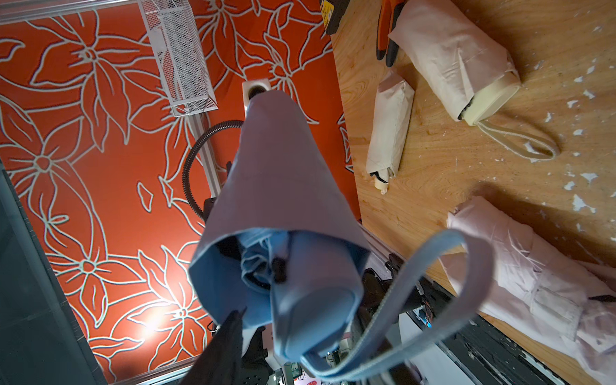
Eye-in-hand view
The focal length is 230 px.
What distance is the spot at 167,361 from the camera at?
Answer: approximately 29 inches
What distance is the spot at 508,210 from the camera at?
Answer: approximately 11 inches
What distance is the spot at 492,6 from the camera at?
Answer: approximately 9 inches
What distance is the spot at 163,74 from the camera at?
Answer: approximately 19 inches
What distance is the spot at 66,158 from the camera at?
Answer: approximately 23 inches
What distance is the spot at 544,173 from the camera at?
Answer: approximately 9 inches
